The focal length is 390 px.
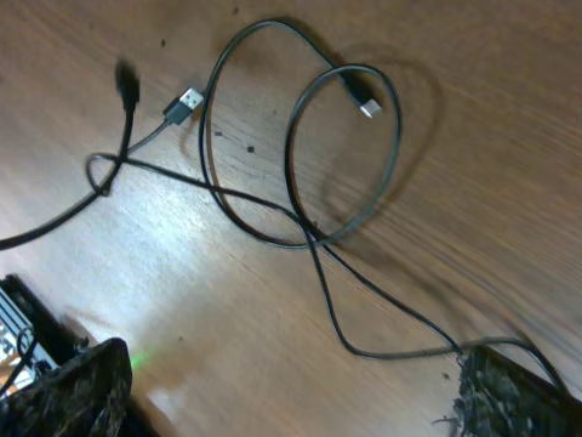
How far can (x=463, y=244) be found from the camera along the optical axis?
0.205 m

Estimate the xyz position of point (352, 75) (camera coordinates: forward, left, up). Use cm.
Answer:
(21.7, -3.4, 7.9)

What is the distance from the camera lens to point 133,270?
1.208ft

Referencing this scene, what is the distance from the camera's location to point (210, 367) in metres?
0.340

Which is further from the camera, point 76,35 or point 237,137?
point 76,35

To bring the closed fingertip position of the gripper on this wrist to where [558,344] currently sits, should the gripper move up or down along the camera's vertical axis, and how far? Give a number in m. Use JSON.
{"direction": "down", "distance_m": 0.028}

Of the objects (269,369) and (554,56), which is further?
(269,369)

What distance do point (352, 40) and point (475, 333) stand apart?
0.568ft

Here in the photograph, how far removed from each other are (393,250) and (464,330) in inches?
2.29

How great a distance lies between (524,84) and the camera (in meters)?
0.175

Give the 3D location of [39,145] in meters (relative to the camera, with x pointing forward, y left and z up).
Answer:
(0.410, 0.260, 0.076)

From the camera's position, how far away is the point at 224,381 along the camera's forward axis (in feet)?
1.097

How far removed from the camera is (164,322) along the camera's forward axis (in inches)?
14.23

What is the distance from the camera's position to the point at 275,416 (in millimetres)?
310

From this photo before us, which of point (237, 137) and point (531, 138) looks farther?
point (237, 137)

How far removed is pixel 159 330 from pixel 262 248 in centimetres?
15.9

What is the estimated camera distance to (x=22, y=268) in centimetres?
49.5

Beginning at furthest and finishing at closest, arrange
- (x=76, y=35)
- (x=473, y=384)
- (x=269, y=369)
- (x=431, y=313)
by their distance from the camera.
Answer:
(x=76, y=35) → (x=269, y=369) → (x=431, y=313) → (x=473, y=384)

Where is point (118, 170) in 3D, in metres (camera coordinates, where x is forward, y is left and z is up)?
(0.348, 0.151, 0.042)

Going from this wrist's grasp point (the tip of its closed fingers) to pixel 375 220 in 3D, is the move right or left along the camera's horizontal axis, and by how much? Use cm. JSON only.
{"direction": "right", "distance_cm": 4.7}

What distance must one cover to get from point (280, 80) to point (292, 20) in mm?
35

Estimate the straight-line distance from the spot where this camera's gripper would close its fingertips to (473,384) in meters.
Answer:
0.040

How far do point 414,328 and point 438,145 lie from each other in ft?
0.351

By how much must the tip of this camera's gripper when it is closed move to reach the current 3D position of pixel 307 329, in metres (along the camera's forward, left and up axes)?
(0.179, -0.009, -0.043)

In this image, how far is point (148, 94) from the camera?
30.7 centimetres

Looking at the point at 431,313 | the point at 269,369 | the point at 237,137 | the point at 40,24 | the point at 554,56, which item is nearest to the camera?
the point at 554,56

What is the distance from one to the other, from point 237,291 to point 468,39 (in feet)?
0.733
